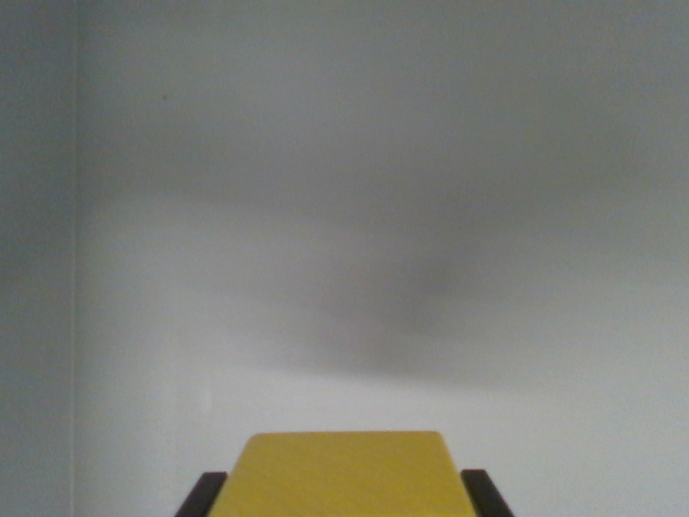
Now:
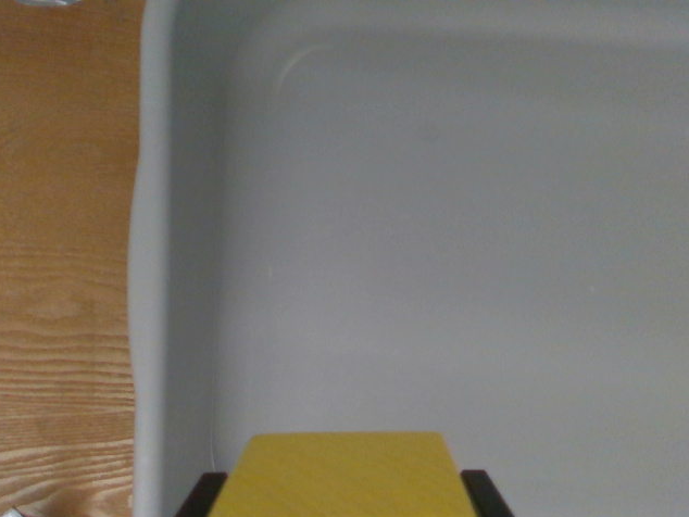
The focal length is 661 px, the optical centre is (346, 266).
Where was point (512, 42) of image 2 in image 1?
out of view
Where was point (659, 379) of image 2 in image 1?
out of view
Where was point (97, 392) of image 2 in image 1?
out of view
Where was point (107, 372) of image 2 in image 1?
out of view
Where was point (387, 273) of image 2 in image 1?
[467, 398]
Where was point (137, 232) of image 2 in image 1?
out of view
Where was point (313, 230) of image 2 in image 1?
[303, 306]
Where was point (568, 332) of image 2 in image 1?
out of view
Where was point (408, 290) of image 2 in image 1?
[513, 437]
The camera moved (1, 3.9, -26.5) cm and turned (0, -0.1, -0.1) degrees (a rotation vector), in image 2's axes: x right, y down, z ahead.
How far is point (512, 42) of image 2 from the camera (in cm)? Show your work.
Match in image 1: out of view, so can't triangulate
Estimated depth ≈ 47.3 cm
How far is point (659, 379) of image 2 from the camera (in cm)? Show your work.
Match in image 1: out of view, so can't triangulate
Estimated depth ≈ 49.3 cm
